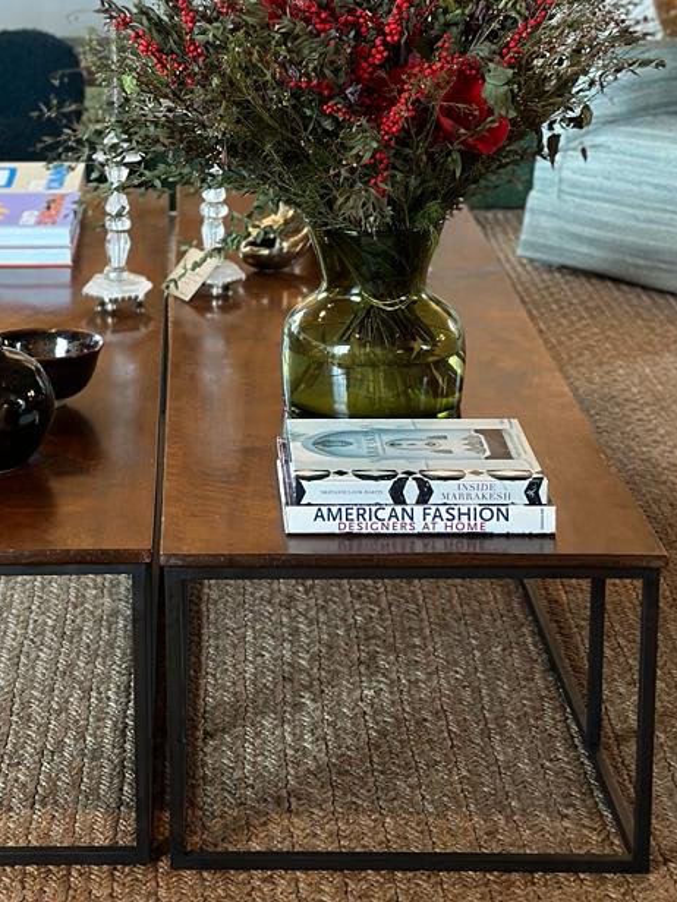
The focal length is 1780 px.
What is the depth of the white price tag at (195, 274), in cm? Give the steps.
Endpoints: (207, 250), (174, 297)
True size ≈ 8.6 cm
Size in pixels = √((207 - 174)² + (297 - 250)²) = 57 px
Depth = focal length × true size / size in pixels = 1780 × 8.6 / 57 = 268.6 cm
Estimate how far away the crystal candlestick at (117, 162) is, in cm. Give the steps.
Endpoints: (134, 153), (111, 313)
True size ≈ 24.1 cm
Size in pixels = √((134 - 111)² + (313 - 153)²) = 162 px
Depth = focal length × true size / size in pixels = 1780 × 24.1 / 162 = 264.8 cm
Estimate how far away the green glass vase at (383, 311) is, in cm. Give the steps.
Endpoints: (380, 230), (380, 419)
True size ≈ 21.7 cm
Size in pixels = 419 - 230 = 189 px
Depth = focal length × true size / size in pixels = 1780 × 21.7 / 189 = 204.4 cm
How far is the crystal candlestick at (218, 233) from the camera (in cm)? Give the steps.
Endpoints: (203, 187), (226, 293)
True size ≈ 16.5 cm
Size in pixels = √((226 - 203)² + (293 - 187)²) = 108 px
Depth = focal length × true size / size in pixels = 1780 × 16.5 / 108 = 271.9 cm
